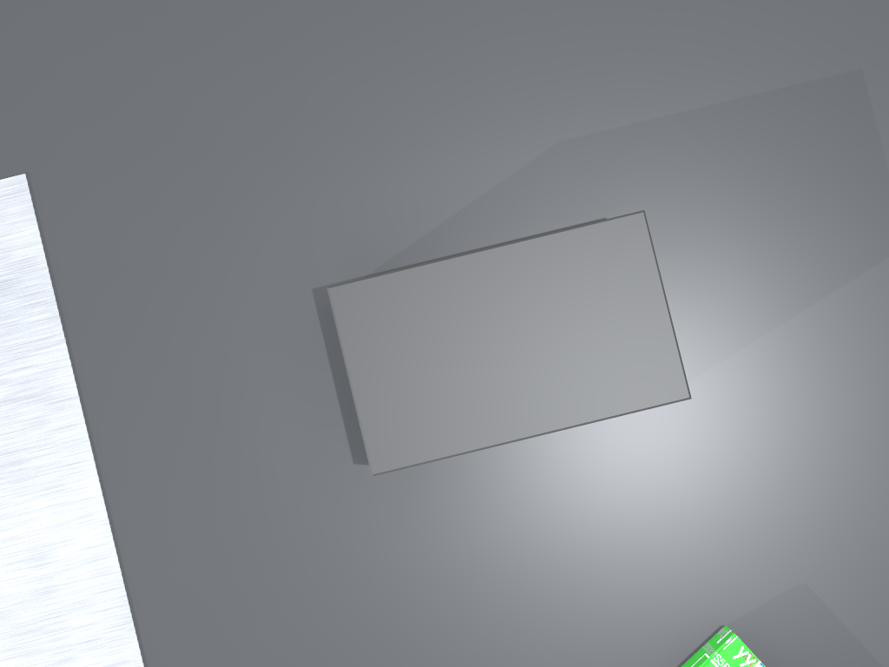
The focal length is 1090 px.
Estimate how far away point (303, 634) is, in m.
0.43
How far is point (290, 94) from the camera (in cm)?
44.1
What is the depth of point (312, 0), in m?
0.44
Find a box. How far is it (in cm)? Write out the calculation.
Location: (508, 343)
Endpoints: (349, 381), (667, 304)
Span in pixels = sqrt((667 - 349)**2 + (381 - 304)**2) = 327 px
Actual span ~ 11.8 cm
Distance = focal length * actual span / span in pixels = 1090 * 11.8 / 327 = 39.3 cm
